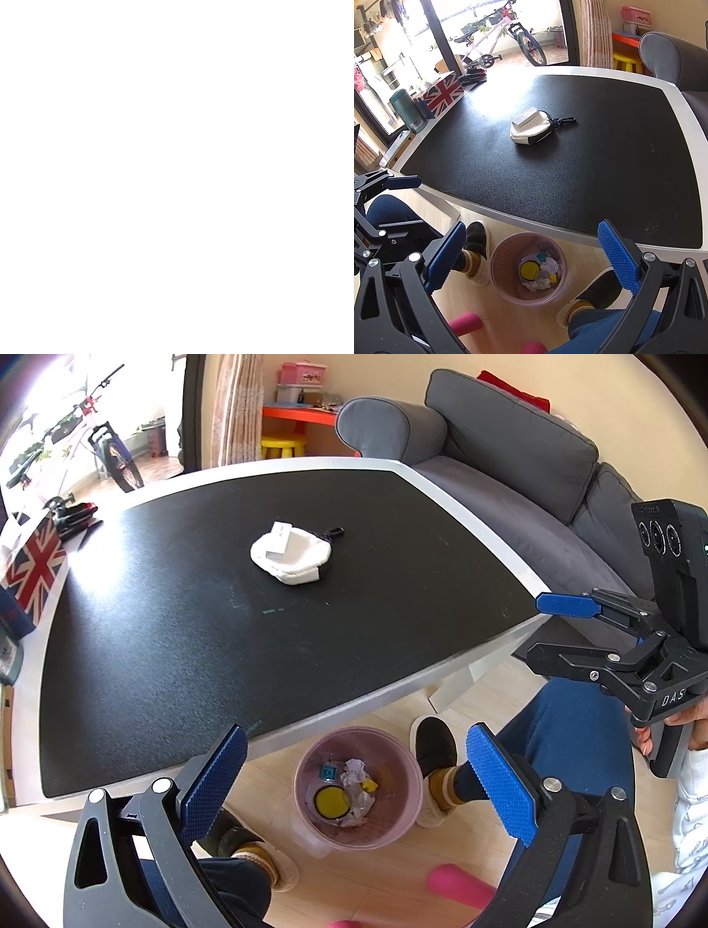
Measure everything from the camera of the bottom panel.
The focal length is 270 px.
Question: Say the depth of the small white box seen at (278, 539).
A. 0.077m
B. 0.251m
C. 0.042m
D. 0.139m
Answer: B.

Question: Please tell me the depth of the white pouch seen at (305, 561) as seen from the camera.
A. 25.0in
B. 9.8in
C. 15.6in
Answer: B.

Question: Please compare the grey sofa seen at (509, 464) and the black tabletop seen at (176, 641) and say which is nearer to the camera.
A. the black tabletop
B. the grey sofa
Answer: A.

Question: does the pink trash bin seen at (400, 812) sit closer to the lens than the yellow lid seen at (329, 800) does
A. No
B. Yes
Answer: B.

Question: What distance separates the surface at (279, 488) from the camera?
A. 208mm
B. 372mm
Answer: B.

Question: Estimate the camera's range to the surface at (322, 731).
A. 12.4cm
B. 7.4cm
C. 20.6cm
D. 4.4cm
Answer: C.

